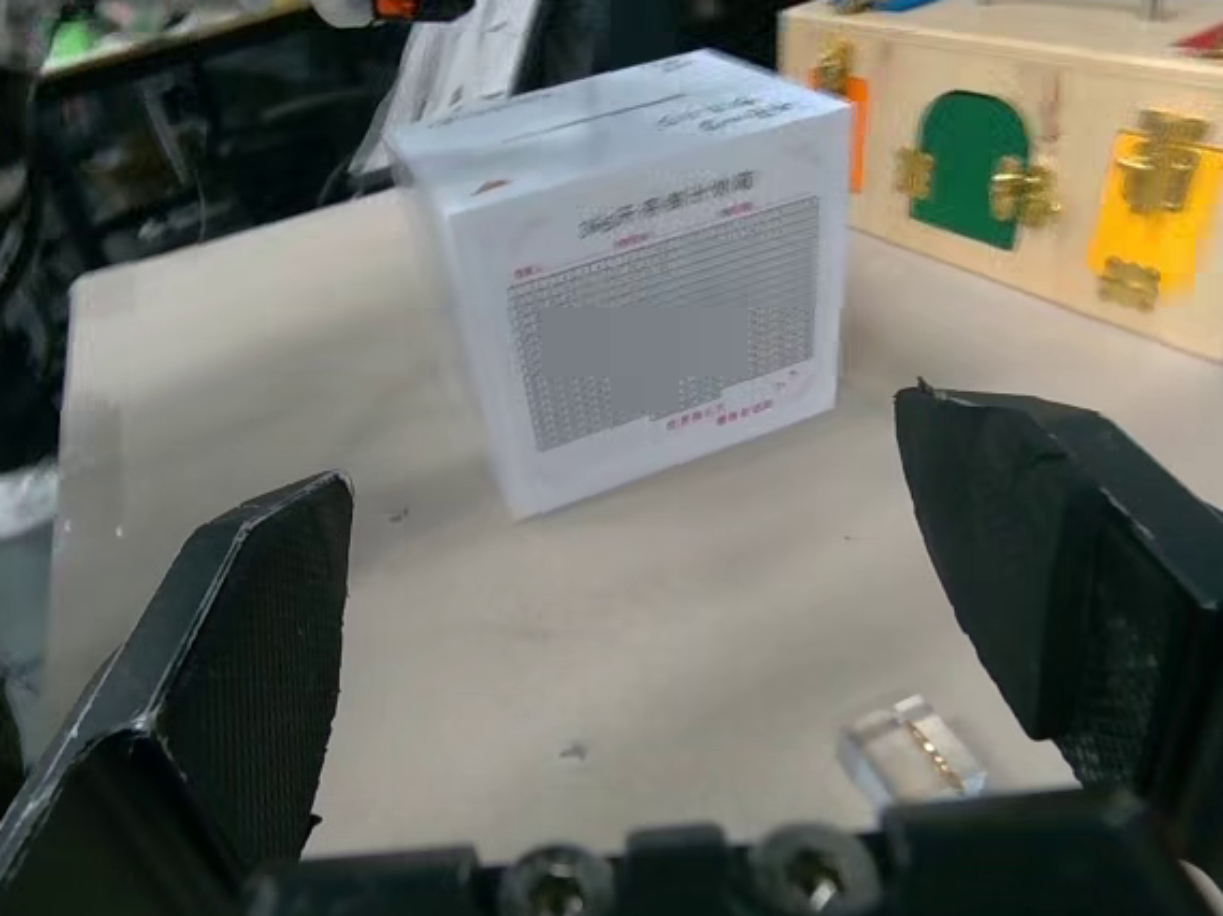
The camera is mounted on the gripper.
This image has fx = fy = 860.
distance camera to the white box: 31.9 centimeters
width (the white box): 16.0 centimeters
